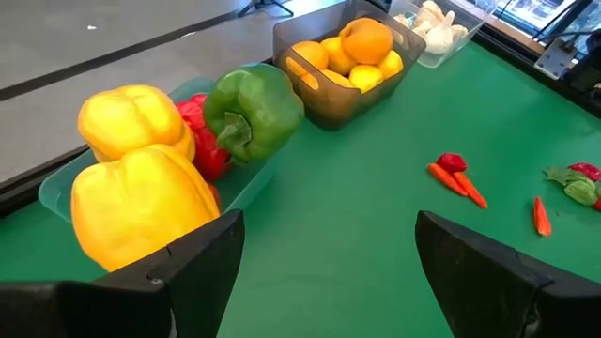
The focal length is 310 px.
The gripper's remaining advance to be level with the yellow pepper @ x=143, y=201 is 5.3 cm.
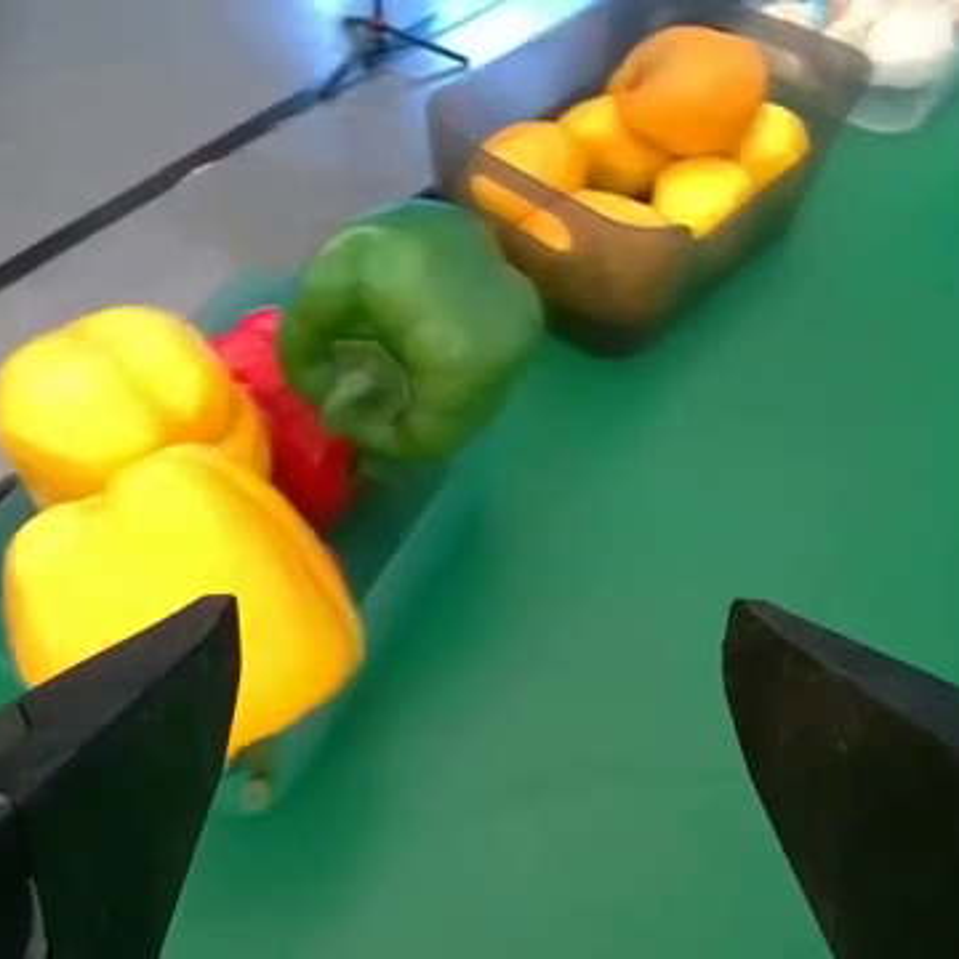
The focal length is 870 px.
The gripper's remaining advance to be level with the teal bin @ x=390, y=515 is 22.6 cm.
